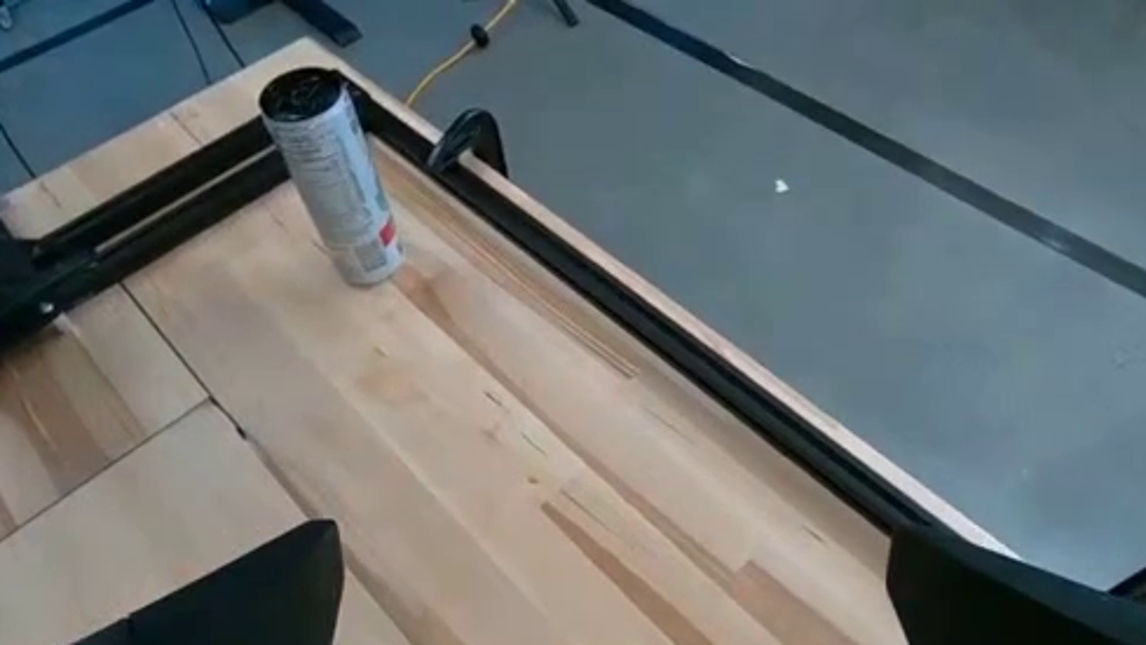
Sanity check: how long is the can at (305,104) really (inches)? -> 6.3
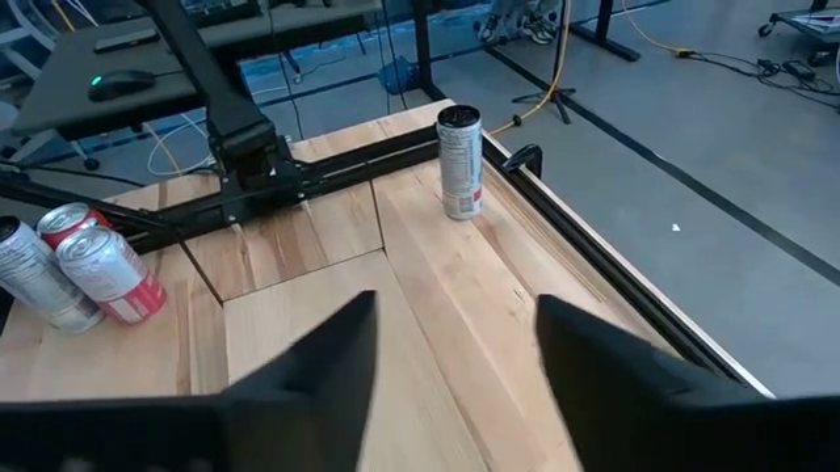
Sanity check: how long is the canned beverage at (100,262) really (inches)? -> 5.0
